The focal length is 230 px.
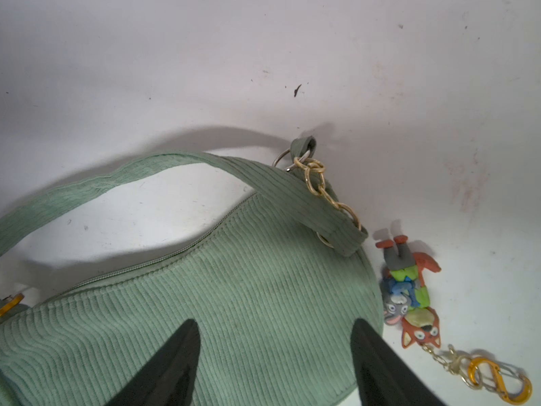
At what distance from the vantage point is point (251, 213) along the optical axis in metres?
0.170

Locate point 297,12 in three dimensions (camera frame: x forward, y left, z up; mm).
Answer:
(185, -22, 146)

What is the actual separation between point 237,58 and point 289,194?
4.64 inches

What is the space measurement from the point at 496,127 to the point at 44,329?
359 millimetres

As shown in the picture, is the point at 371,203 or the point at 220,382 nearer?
the point at 220,382

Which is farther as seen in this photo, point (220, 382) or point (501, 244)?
point (501, 244)

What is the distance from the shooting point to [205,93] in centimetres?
18.3

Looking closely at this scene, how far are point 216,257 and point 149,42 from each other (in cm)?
16.9

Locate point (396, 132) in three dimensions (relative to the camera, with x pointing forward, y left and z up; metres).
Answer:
(0.184, -0.103, 0.053)

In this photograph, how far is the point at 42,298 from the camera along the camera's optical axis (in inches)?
7.08

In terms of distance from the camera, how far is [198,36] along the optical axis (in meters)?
0.185

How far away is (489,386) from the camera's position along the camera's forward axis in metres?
0.180

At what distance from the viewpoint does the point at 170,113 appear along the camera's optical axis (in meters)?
0.183

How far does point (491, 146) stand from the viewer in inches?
7.24

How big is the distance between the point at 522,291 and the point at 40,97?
1.356 feet

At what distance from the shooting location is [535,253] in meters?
0.182

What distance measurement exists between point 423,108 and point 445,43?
55mm

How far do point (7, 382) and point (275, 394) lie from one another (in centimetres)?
16.9

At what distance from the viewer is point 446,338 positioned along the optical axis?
0.181m

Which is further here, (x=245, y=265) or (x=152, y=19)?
(x=152, y=19)

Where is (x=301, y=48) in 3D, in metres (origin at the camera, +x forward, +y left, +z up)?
(0.185, -0.025, 0.118)
